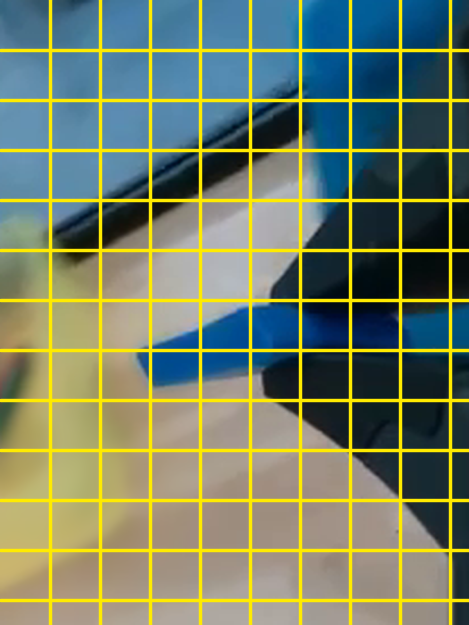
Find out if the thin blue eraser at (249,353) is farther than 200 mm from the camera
No
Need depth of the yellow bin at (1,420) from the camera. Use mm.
It's 425 mm away.
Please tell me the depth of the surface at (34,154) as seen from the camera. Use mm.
Estimated at 2321 mm.
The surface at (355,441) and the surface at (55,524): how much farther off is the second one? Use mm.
The surface at (55,524) sits 236 mm further back.
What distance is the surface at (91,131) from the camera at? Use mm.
Roughly 2214 mm.
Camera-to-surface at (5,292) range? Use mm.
Somewhere near 454 mm.
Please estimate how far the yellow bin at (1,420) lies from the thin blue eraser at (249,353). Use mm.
Around 361 mm.
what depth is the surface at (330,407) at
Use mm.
84 mm from the camera.
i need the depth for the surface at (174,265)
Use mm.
433 mm from the camera.
